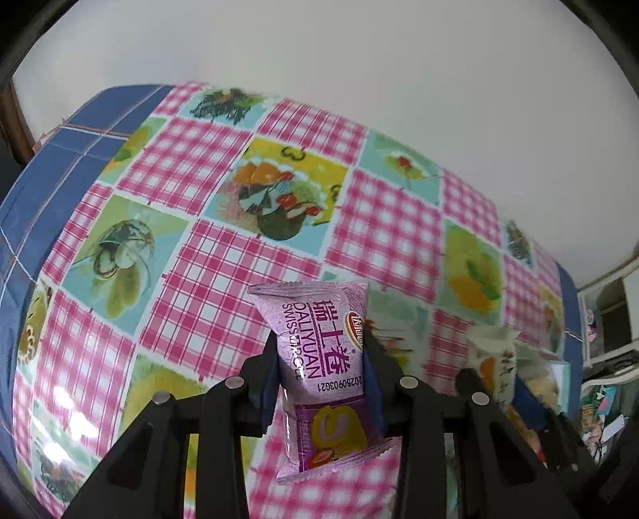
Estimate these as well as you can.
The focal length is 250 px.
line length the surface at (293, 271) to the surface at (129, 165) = 23.8 cm
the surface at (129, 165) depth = 20.5 cm
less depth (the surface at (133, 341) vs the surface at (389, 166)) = the surface at (133, 341)
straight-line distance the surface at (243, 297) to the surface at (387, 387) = 14.6 cm
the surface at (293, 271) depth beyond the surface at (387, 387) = 13.4 cm
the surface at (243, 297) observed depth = 19.4 cm
